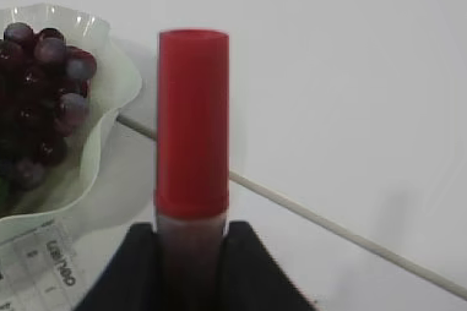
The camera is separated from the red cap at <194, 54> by 95 millimeters.
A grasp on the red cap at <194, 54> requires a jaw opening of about 11 millimeters.
